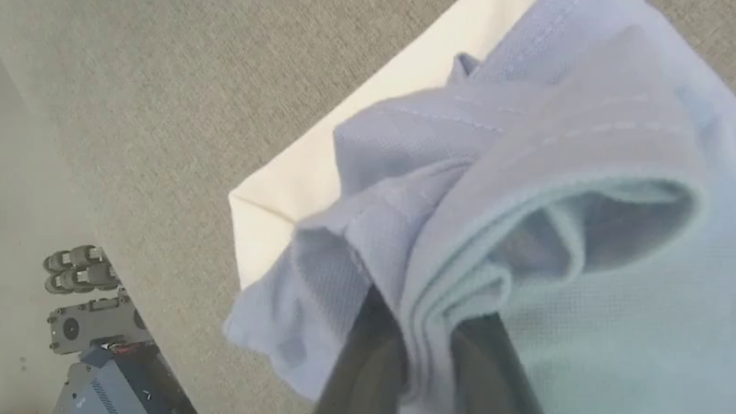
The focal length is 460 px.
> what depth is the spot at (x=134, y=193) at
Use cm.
The depth is 22.4 centimeters.
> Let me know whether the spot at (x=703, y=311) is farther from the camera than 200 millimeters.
nope
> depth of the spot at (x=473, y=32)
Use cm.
Maybe 15.4 centimeters.
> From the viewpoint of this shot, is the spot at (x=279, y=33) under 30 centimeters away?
yep
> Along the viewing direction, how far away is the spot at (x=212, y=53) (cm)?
I'd say 20.3 centimeters.
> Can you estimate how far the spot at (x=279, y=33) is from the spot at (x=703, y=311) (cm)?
I'd say 17.6 centimeters.
